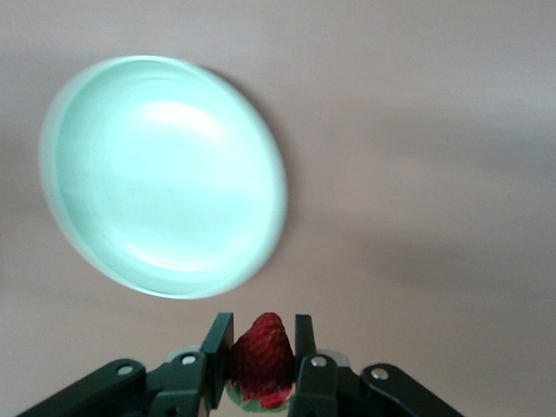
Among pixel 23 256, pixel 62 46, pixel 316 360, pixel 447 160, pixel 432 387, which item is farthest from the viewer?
pixel 23 256

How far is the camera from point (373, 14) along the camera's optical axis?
0.790 feet

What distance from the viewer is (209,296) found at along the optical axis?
337 mm

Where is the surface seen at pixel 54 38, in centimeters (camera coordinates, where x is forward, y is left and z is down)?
(28.8, 18.0, -13.7)

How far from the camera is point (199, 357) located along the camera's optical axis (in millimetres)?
118

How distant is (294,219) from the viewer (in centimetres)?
29.7

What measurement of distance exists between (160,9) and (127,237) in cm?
19.2

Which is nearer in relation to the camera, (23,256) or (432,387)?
(432,387)

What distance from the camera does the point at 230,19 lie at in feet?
0.848

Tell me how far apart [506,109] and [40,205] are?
0.407m

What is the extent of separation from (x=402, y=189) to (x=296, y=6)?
0.508ft

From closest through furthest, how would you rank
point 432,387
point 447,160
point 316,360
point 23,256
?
point 316,360 → point 447,160 → point 432,387 → point 23,256

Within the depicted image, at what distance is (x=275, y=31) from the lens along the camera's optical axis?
256 millimetres

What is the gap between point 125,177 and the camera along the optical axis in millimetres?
307

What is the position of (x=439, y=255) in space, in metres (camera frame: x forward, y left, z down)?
(0.283, -0.132, 0.038)

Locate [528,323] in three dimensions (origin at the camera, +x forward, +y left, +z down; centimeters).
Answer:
(28.6, -21.0, 9.6)

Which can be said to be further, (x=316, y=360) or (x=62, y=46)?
(x=62, y=46)

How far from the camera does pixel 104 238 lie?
323 mm

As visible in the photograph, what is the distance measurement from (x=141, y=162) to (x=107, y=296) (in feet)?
0.506

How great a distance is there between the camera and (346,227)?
0.290 metres

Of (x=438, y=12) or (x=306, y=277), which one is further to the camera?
(x=306, y=277)

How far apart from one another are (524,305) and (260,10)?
1.023ft

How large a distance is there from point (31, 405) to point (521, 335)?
55.4 cm
